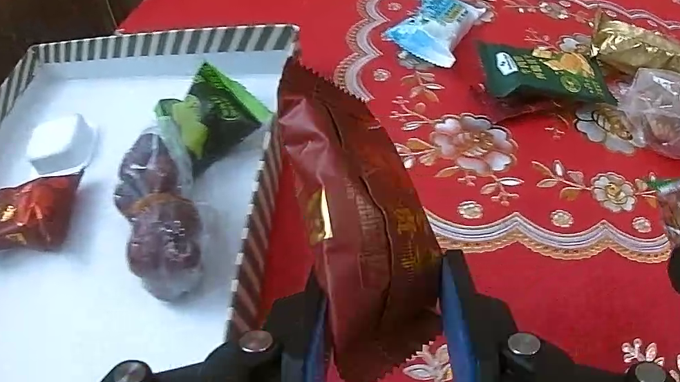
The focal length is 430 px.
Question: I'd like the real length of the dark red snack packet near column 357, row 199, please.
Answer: 0.077 m.

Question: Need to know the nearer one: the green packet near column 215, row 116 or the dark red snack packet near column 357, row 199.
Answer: The dark red snack packet.

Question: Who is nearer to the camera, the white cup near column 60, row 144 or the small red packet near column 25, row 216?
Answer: The small red packet.

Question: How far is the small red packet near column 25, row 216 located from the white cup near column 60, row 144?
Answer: 0.055 m.

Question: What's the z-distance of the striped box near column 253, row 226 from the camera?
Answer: 0.162 m.

